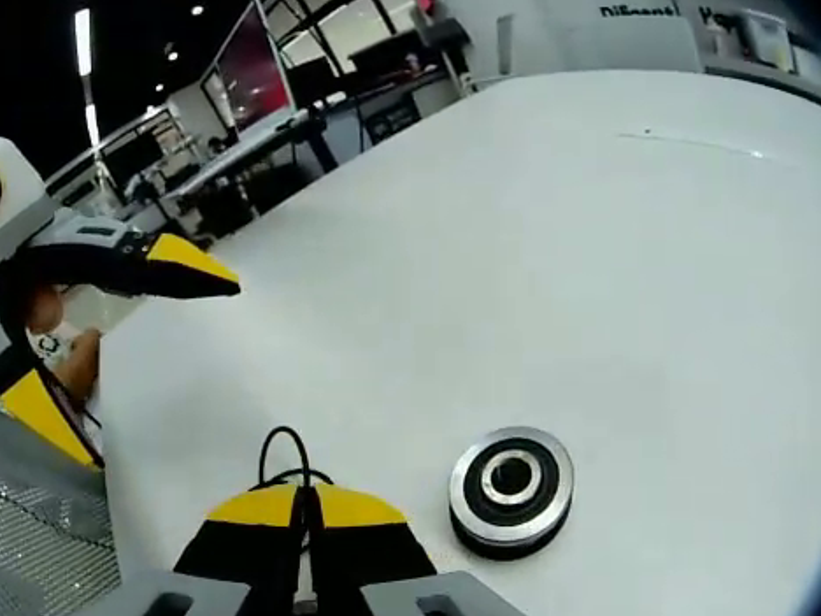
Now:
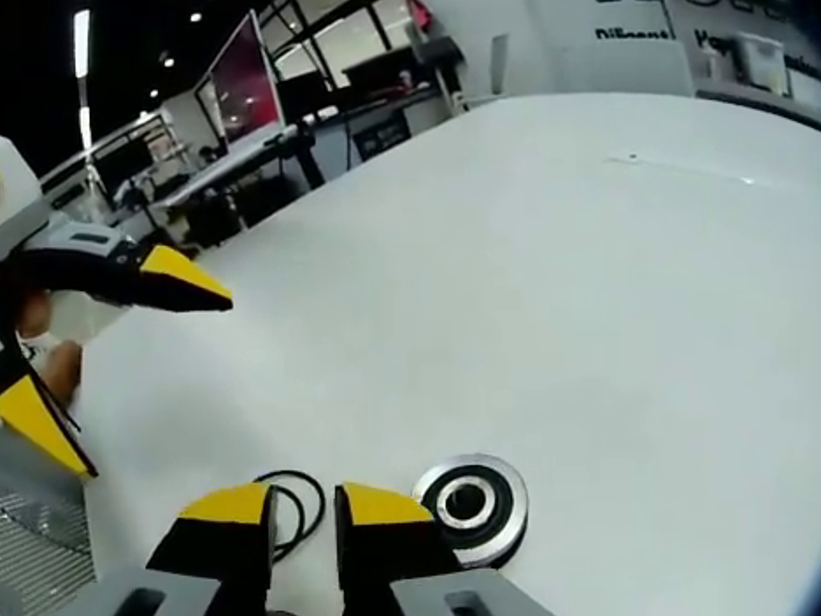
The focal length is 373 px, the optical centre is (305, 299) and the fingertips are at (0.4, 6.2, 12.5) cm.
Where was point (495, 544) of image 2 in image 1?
[541, 520]
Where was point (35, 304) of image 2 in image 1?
[45, 300]
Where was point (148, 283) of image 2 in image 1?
[155, 272]
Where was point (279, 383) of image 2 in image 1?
[298, 367]
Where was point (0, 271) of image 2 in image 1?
[7, 269]
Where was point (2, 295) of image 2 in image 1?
[9, 293]
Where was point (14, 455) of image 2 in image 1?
[30, 450]
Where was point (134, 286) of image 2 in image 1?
[141, 276]
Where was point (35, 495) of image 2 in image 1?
[55, 489]
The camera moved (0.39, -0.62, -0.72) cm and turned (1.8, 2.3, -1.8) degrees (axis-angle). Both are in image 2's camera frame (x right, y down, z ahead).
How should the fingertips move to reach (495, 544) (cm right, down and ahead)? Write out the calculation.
Same point in image 1: (541, 520)
Lens distortion: too large to triangulate
Estimated depth ≈ 8.6 cm
Right of the camera ≈ 5.9 cm
Down from the camera ≈ 7.6 cm
From the fingertips = (right, down, depth) - fingertips = (5.9, 7.6, 8.6) - (0.4, 6.2, 12.5) = (5.5, 1.4, -3.9) cm
Between the fingers? no
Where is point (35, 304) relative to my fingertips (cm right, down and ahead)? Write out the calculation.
Same point in image 1: (45, 300)
Lens distortion: too large to triangulate
Estimated depth ≈ 19.4 cm
Right of the camera ≈ -17.3 cm
Down from the camera ≈ 0.3 cm
From the fingertips = (right, down, depth) - fingertips = (-17.3, 0.3, 19.4) - (0.4, 6.2, 12.5) = (-17.7, -5.9, 6.9) cm
Between the fingers? no
